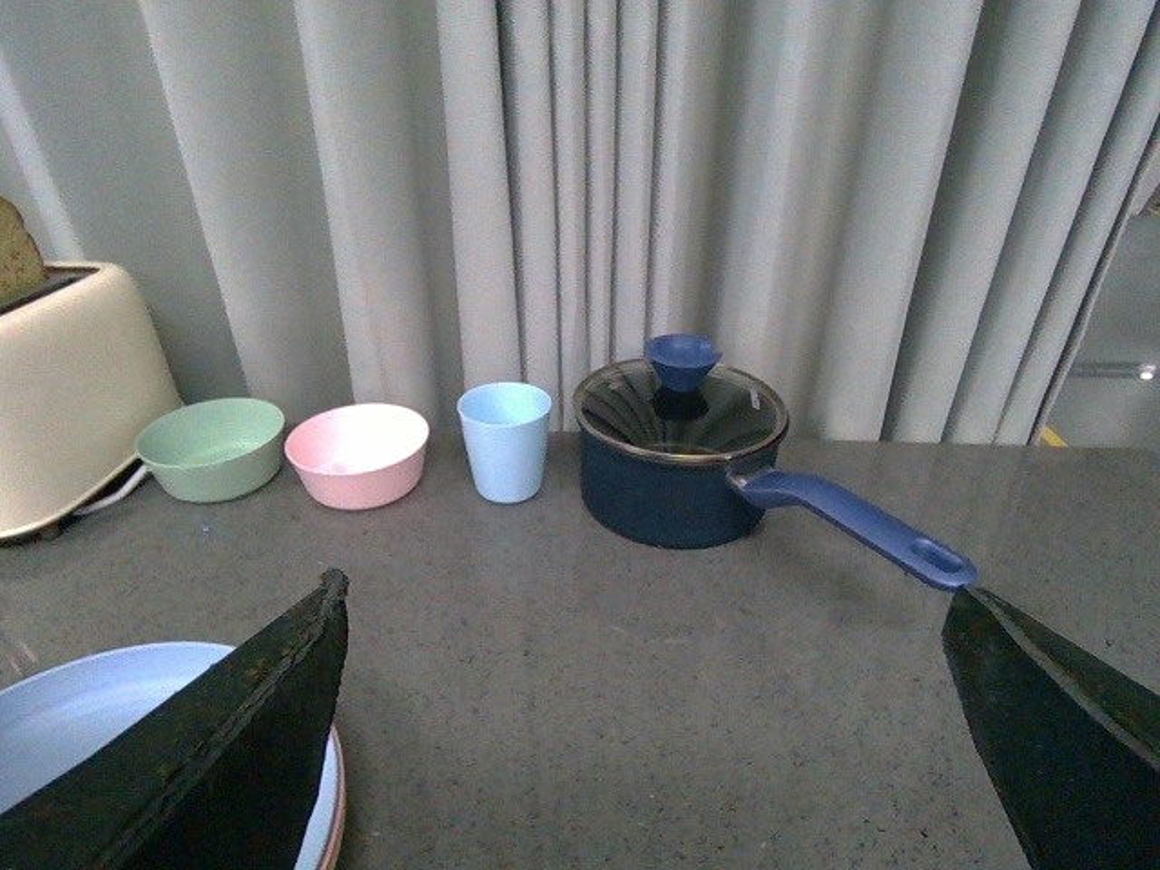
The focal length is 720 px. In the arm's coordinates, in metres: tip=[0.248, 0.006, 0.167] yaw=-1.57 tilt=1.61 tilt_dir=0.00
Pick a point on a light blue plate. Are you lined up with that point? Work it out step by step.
Light blue plate: at (91, 725)
Spot straight below the gripper: below the image
Offset right in the image: about -0.277 m
Offset up in the image: about 0.191 m
Image right, in the arm's axes = (cos(yaw), sin(yaw)) = (cos(-1.57), sin(-1.57)) = (0.001, -1.000)
Image up, in the arm's axes = (-sin(yaw), cos(yaw)) = (1.000, 0.001)
Move = offset right * image right + offset up * image up = -0.277 * (0.001, -1.000) + 0.191 * (1.000, 0.001) = (0.191, 0.277) m
New position = tip + move = (0.248, 0.006) + (0.191, 0.277) = (0.439, 0.283) m
Length of the move = sqrt(0.191^2 + 0.277^2) = 0.336 m
Lined up (within 0.02 m)? 0.336 >= 0.02, so no
